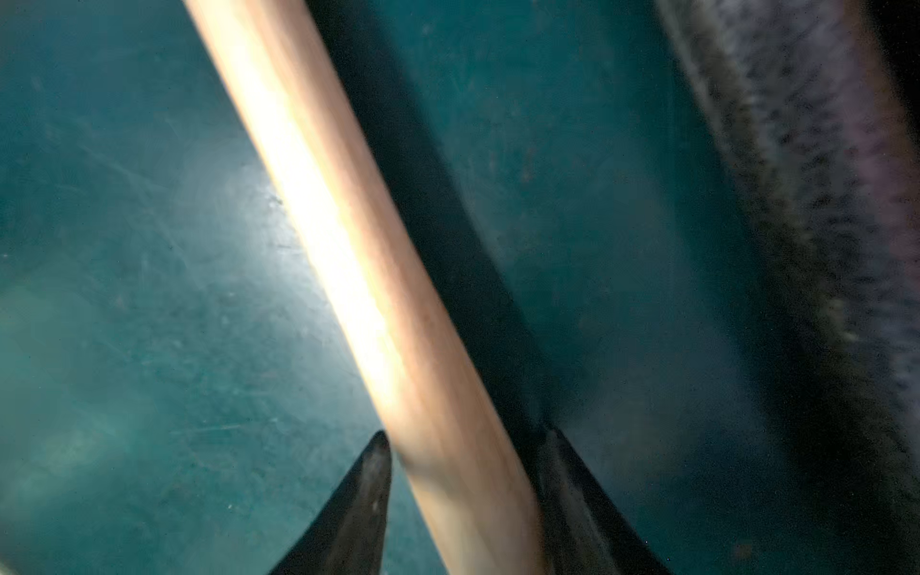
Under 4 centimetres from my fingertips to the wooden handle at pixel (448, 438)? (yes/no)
yes
